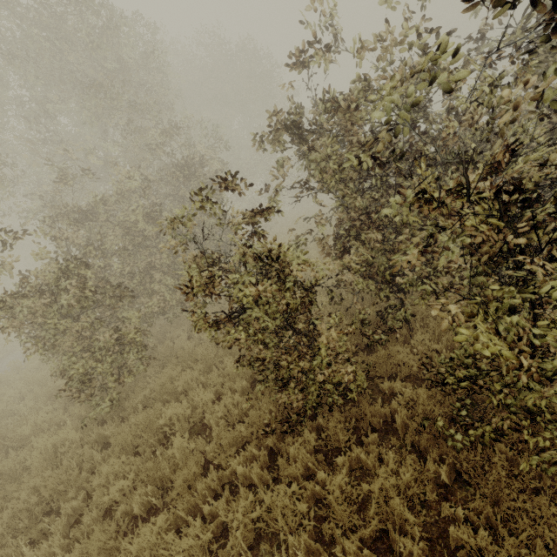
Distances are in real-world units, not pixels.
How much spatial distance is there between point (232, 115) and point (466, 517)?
25384 millimetres

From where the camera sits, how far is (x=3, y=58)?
9742mm

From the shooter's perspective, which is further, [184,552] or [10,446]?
[10,446]

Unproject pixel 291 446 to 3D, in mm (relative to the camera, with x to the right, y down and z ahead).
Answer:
(196, 2442, 4039)

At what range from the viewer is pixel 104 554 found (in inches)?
139

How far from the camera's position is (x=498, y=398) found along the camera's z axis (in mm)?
2688

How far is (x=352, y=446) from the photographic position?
13.0 feet

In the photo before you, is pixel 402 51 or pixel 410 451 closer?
pixel 402 51

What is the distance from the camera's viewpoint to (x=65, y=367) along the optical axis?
5797mm

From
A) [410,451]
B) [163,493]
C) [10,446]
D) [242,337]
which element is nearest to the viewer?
[242,337]

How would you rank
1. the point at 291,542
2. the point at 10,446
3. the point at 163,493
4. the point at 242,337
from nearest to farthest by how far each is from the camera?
the point at 242,337, the point at 291,542, the point at 163,493, the point at 10,446

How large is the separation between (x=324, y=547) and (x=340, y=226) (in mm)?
4861

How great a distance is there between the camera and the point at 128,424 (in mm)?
5922

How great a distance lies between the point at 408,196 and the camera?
2012mm

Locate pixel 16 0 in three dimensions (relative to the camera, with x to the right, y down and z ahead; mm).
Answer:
(-7655, -8112, 8125)

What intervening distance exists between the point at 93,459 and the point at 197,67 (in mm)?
25853

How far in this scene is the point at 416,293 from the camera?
7004 mm

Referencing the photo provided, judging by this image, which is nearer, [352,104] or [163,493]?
[352,104]

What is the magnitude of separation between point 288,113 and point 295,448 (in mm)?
5274

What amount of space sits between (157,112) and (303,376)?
11.1 meters

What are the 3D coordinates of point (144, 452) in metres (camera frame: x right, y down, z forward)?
(-2.54, 3.28, 5.27)

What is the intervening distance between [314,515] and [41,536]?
13.7ft

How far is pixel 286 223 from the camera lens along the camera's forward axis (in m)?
21.9
